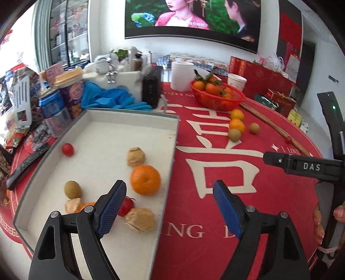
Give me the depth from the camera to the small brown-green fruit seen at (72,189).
130 millimetres

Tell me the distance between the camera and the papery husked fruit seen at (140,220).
113 millimetres

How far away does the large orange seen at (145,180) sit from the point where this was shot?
144 millimetres

